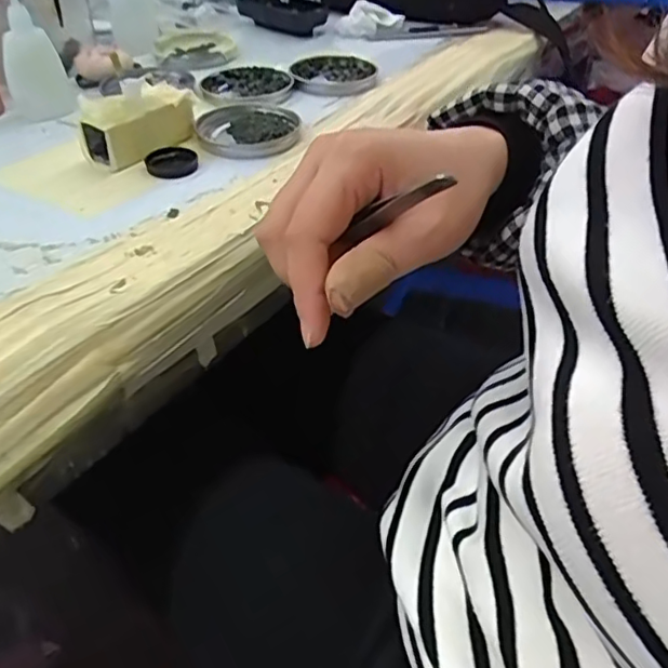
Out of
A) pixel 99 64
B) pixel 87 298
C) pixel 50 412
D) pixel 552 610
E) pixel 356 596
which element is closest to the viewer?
pixel 552 610

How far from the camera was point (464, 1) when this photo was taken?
0.707 meters

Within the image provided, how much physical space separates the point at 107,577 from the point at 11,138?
402mm

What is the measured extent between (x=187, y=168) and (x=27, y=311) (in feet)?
0.586

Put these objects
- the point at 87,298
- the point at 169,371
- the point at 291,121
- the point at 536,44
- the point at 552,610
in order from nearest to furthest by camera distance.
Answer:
the point at 552,610, the point at 87,298, the point at 169,371, the point at 291,121, the point at 536,44

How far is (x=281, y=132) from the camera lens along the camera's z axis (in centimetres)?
49.2

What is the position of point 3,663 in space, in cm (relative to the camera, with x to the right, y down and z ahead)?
(-29.1, 29.0, 56.7)

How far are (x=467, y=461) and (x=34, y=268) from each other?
0.264m

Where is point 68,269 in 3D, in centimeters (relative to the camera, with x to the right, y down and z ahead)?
(-14.7, -3.6, 35.7)

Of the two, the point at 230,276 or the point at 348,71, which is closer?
the point at 230,276

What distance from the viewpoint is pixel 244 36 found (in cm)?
77.9

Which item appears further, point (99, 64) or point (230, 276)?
point (99, 64)

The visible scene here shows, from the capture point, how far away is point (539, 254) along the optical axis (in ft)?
0.791

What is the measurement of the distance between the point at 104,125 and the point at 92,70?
0.651ft

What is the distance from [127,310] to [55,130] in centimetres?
27.2

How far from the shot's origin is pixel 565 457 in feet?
0.592

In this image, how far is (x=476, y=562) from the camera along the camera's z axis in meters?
0.286

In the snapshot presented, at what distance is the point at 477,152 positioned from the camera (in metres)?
0.294

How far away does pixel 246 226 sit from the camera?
1.289 ft

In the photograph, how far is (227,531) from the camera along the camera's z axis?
40.9 cm

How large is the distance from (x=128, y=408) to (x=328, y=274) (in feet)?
0.526

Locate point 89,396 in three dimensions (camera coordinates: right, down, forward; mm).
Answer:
(-116, 29, 306)

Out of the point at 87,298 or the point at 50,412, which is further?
the point at 87,298
